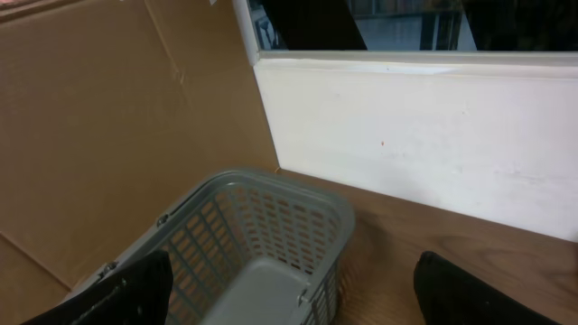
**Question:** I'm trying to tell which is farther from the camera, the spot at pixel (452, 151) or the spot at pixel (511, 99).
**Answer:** the spot at pixel (452, 151)

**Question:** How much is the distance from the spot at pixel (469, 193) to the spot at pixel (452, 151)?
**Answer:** ~122 millimeters

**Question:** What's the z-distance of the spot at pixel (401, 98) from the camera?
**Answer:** ~626 millimeters

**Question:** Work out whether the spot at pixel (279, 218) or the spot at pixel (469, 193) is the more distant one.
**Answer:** the spot at pixel (469, 193)

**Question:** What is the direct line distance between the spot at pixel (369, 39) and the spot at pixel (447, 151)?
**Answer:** ~298 millimeters

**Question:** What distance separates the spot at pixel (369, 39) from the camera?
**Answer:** ~632 millimeters

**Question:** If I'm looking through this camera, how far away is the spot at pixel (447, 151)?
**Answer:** ~643 millimeters

